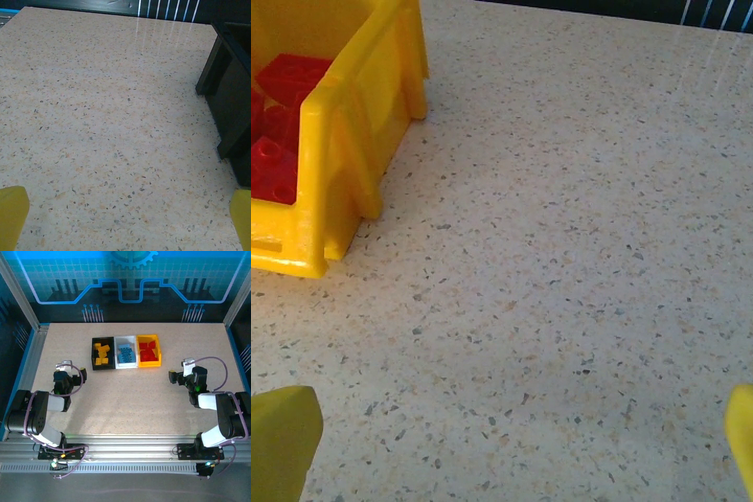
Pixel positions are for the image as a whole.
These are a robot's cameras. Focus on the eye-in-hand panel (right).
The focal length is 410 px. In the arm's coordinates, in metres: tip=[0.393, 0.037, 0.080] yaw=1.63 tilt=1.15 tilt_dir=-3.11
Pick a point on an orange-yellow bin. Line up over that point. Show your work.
Orange-yellow bin: pixel (337, 136)
Where the gripper would land: (512, 473)
Gap right in the picture ≈ -0.073 m
Gap up in the picture ≈ 0.113 m
Picture right, in the arm's axes = (cos(yaw), sin(yaw)) = (cos(1.63), sin(1.63)) = (-0.059, 0.998)
Picture up, in the arm's axes = (-sin(yaw), cos(yaw)) = (-0.998, -0.059)
Move = gap right × picture right + gap up × picture up = -0.073 × (-0.059, 0.998) + 0.113 × (-0.998, -0.059) = (-0.108, -0.080) m
Goal = tip + move = (0.393, 0.037) + (-0.108, -0.080) = (0.285, -0.043) m
Distance to move = √((-0.108)² + (-0.080)²) = 0.134 m
Lined up before the move (within 0.02 m)? 0.134 ≥ 0.02, so no
